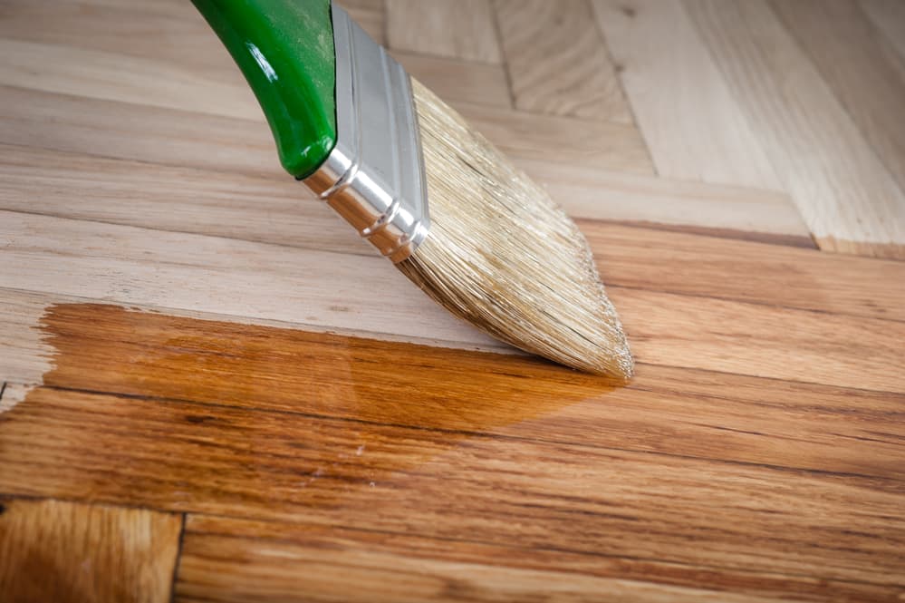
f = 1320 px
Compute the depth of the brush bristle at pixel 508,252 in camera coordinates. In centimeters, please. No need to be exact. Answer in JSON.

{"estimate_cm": 23}

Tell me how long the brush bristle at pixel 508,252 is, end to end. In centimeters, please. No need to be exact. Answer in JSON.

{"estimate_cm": 6}

